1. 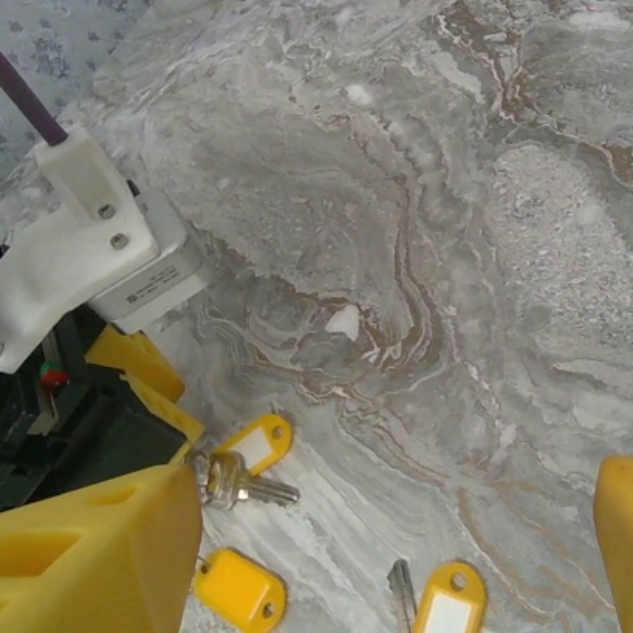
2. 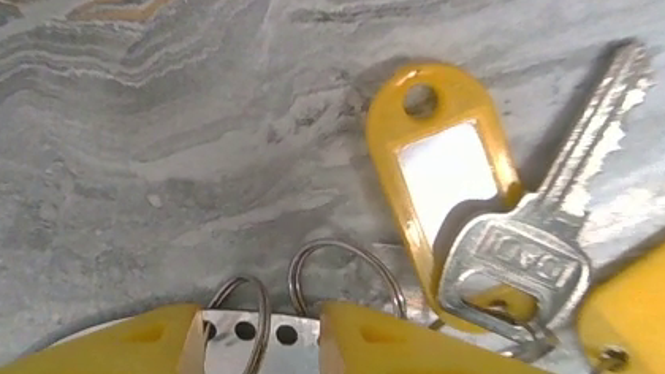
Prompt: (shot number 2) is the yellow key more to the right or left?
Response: Right

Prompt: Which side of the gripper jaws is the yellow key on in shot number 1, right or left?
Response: Right

